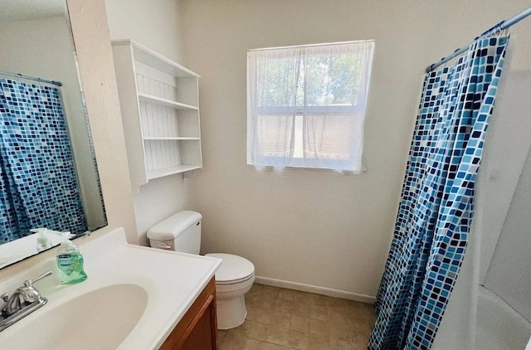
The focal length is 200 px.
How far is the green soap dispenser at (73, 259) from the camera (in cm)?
74.7
